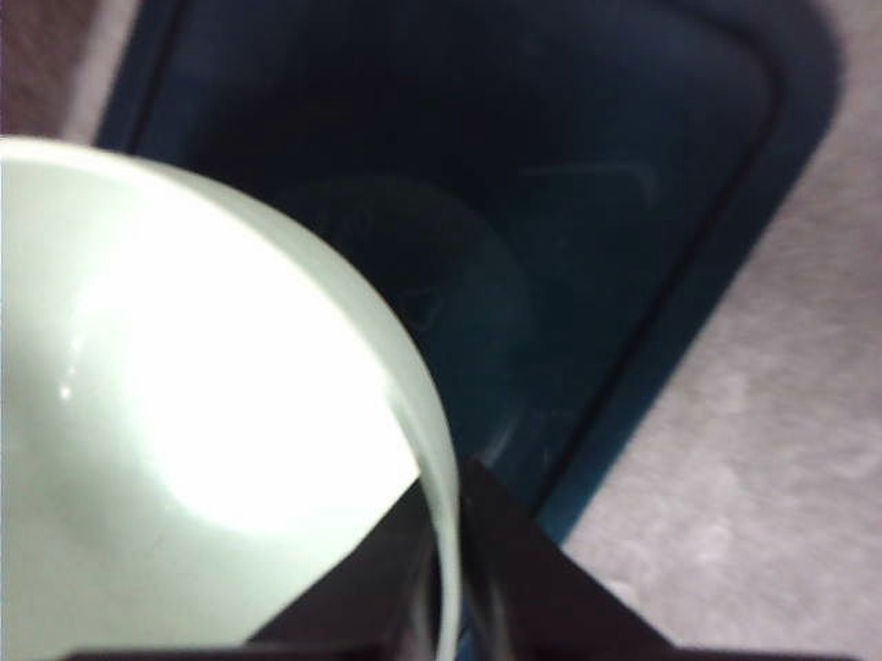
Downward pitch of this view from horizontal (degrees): 73
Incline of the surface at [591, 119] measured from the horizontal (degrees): 2
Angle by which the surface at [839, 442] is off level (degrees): 0
